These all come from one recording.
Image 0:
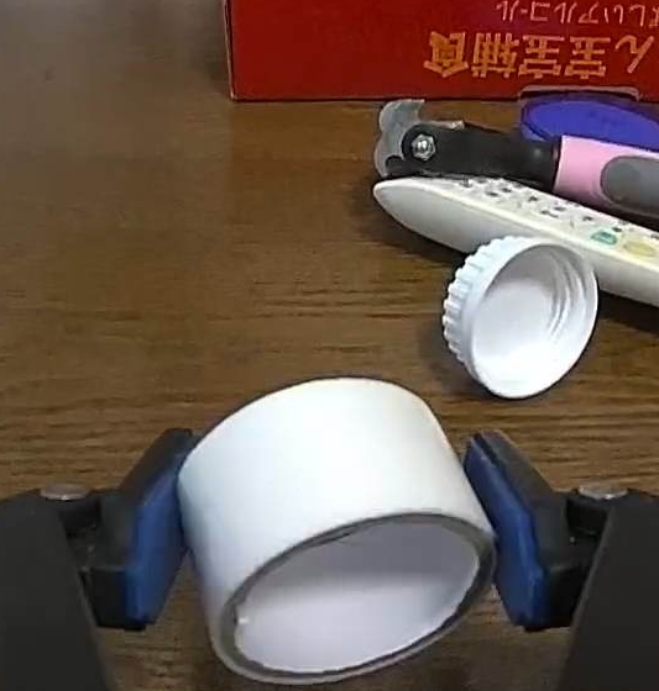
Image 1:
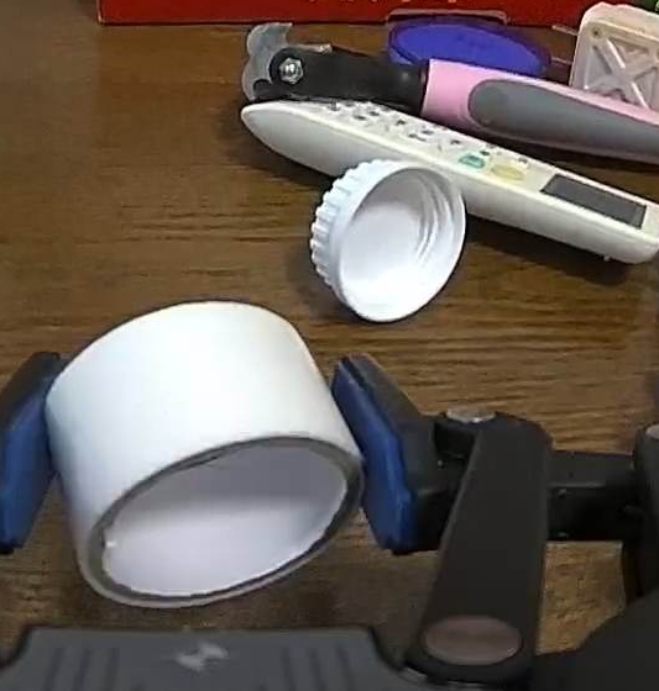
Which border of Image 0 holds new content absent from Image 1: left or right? Left
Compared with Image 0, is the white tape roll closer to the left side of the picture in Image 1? Yes
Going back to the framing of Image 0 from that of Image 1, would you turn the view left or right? Left
